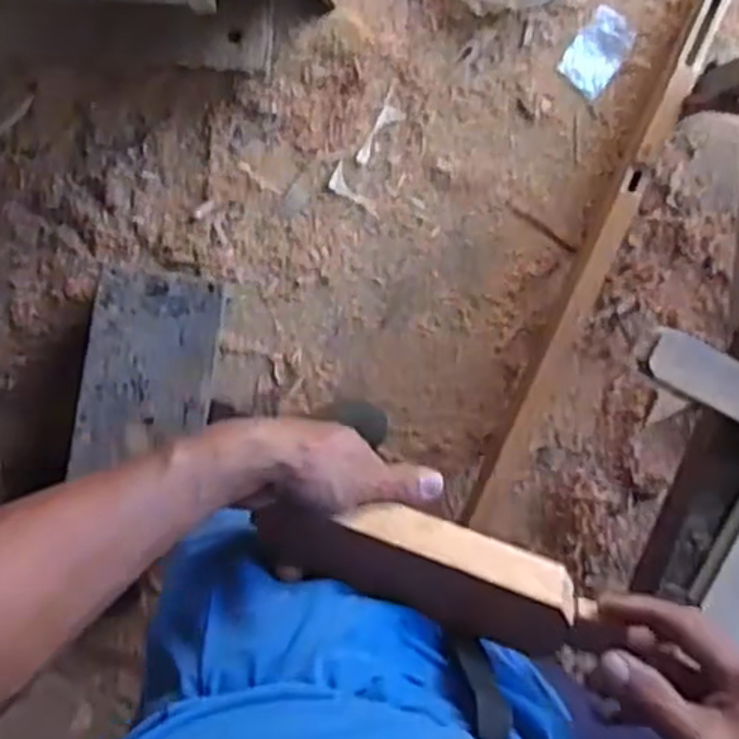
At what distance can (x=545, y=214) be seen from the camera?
1.38 m

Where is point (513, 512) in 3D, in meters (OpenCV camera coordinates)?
(0.219, 0.217, 1.366)

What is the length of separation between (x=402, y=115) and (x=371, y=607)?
984mm

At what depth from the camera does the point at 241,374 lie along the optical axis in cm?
133.7

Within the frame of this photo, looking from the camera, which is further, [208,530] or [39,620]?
[208,530]

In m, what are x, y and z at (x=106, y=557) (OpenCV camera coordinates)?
(-0.130, 0.092, 0.418)

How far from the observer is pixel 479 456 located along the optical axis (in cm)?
139.6

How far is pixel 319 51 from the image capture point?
129.4 cm

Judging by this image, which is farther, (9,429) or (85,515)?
(9,429)

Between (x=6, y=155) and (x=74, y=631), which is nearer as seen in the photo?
(x=74, y=631)

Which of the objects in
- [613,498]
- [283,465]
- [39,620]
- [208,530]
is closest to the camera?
[39,620]

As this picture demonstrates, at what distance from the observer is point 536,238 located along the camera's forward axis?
1.37 m

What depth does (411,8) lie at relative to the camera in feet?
4.36

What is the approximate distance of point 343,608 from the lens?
49.4 cm

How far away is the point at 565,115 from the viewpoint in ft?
4.49

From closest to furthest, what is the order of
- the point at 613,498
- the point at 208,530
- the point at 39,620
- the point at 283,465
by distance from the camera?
the point at 39,620
the point at 283,465
the point at 208,530
the point at 613,498

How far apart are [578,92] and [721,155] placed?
25.4 centimetres

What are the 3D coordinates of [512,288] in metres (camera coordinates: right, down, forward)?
(0.226, -0.131, 1.380)

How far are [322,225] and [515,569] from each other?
907mm

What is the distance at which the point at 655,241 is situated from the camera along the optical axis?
4.521 ft

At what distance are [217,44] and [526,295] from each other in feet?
2.02

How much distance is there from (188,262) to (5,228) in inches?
11.84

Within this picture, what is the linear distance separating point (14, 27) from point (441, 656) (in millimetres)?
1070
